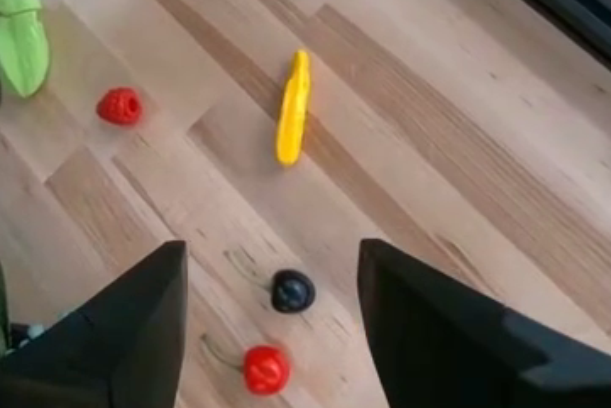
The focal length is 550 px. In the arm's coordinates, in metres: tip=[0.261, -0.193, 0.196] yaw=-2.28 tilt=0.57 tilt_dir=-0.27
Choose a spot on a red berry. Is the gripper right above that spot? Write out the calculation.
Red berry: at (121, 102)
Where the gripper would land: (343, 256)
Offset right in the picture ≈ -0.125 m
Offset up in the picture ≈ 0.090 m
Picture right, in the arm's axes = (cos(yaw), sin(yaw)) = (cos(-2.28), sin(-2.28)) = (-0.651, -0.759)
Picture up, in the arm's axes = (-sin(yaw), cos(yaw)) = (0.759, -0.651)
Move = offset right × picture right + offset up × picture up = -0.125 × (-0.651, -0.759) + 0.090 × (0.759, -0.651) = (0.150, 0.036) m
Goal = tip + move = (0.261, -0.193) + (0.150, 0.036) = (0.411, -0.157) m
Distance to move = √(0.150² + 0.036²) = 0.154 m
Lined up (within 0.02 m)? 0.154 ≥ 0.02, so no
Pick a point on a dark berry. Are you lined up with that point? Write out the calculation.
Dark berry: at (293, 286)
Where the gripper would land: (343, 256)
Offset right in the picture ≈ -0.025 m
Offset up in the picture ≈ -0.015 m
Picture right, in the arm's axes = (cos(yaw), sin(yaw)) = (cos(-2.28), sin(-2.28)) = (-0.651, -0.759)
Picture up, in the arm's axes = (-sin(yaw), cos(yaw)) = (0.759, -0.651)
Move = offset right × picture right + offset up × picture up = -0.025 × (-0.651, -0.759) + (-0.015) × (0.759, -0.651) = (0.005, 0.029) m
Goal = tip + move = (0.261, -0.193) + (0.005, 0.029) = (0.266, -0.164) m
Distance to move = √(0.005² + 0.029²) = 0.029 m
Lined up (within 0.02 m)? 0.029 ≥ 0.02, so no
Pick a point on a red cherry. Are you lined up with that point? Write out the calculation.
Red cherry: at (268, 369)
Where the gripper would land: (343, 256)
Offset right in the picture ≈ -0.041 m
Offset up in the picture ≈ -0.060 m
Picture right, in the arm's axes = (cos(yaw), sin(yaw)) = (cos(-2.28), sin(-2.28)) = (-0.651, -0.759)
Picture up, in the arm's axes = (-sin(yaw), cos(yaw)) = (0.759, -0.651)
Move = offset right × picture right + offset up × picture up = -0.041 × (-0.651, -0.759) + (-0.060) × (0.759, -0.651) = (-0.019, 0.070) m
Goal = tip + move = (0.261, -0.193) + (-0.019, 0.070) = (0.242, -0.123) m
Distance to move = √((-0.019)² + 0.070²) = 0.073 m
Lined up (within 0.02 m)? 0.073 ≥ 0.02, so no
